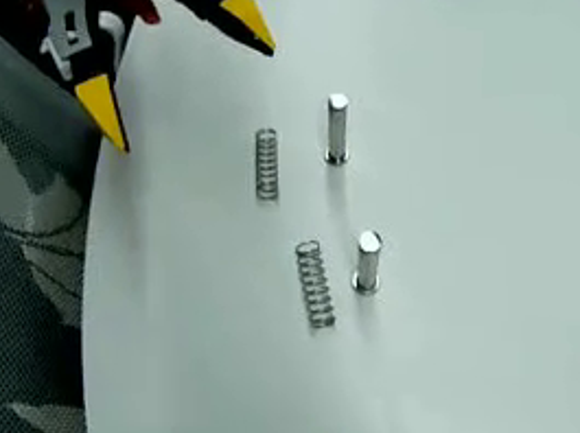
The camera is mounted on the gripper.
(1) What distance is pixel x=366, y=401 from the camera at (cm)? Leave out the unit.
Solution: 24.0
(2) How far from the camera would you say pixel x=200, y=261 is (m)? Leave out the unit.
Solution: 0.294
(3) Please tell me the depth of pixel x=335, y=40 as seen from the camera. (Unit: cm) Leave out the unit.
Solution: 38.7
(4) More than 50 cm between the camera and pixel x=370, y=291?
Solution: no
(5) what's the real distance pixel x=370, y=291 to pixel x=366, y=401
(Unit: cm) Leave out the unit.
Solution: 6.5
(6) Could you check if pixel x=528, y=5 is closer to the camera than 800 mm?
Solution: yes
